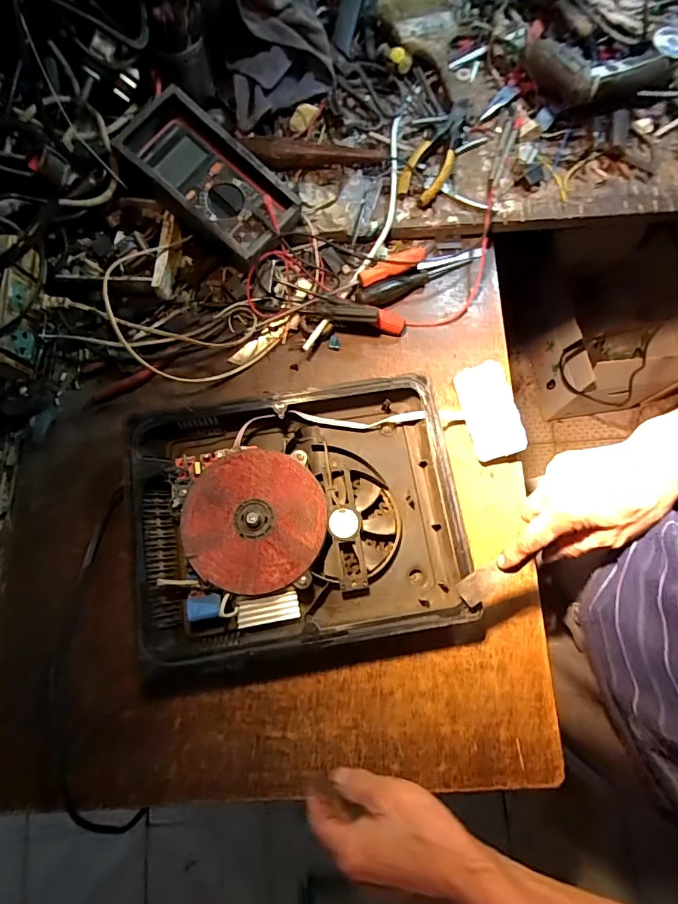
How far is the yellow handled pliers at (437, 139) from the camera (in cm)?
59.0
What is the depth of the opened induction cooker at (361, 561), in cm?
48.8
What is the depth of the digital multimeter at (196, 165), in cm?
55.5
